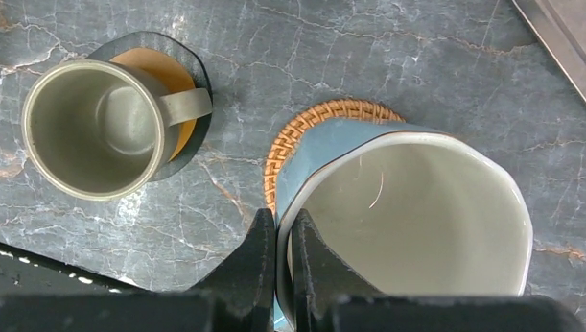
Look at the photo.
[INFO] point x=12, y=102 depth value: 0.245m
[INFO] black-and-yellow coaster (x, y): x=175, y=73
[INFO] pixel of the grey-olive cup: x=92, y=126
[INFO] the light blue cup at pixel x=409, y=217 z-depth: 0.181m
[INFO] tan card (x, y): not in view
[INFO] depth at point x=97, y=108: 0.233m
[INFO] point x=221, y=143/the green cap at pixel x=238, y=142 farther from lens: not found
